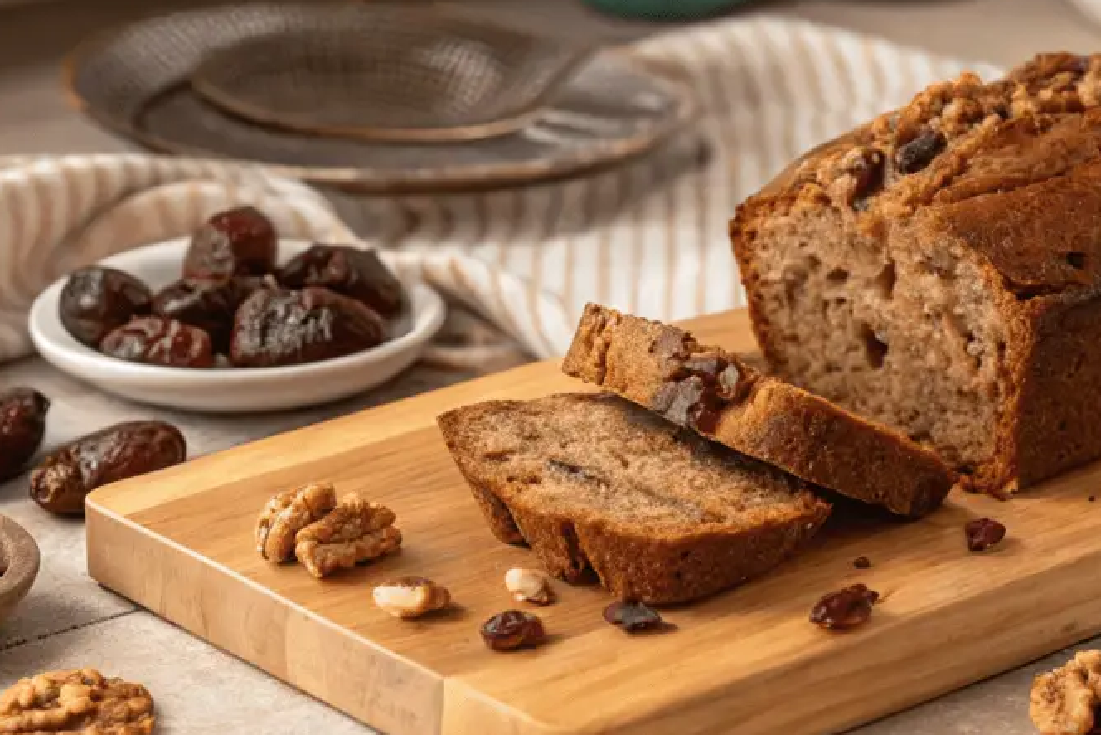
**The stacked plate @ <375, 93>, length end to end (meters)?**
About 0.233 m

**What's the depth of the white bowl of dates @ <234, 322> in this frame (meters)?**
About 1.314 m

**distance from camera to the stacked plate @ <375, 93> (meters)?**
About 1.589 m

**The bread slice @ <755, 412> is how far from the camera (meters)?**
About 1.160 m

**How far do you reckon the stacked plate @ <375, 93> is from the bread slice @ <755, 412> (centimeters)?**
About 46.0 cm

